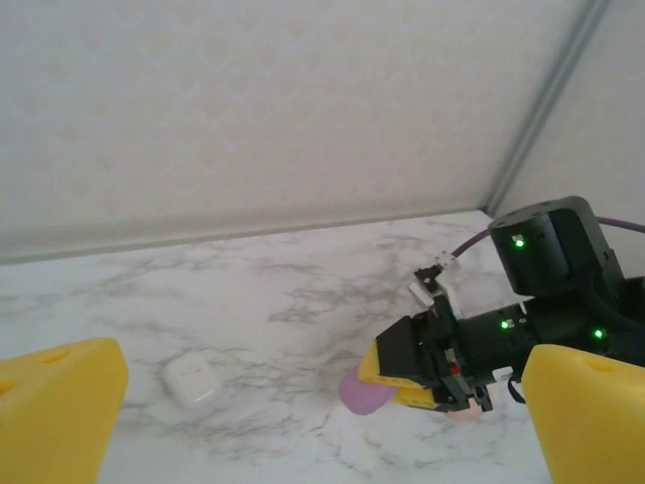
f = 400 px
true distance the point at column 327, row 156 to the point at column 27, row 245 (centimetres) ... 43
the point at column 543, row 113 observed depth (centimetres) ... 78
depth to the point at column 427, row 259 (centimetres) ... 67
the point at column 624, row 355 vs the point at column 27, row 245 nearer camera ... point at column 624, row 355
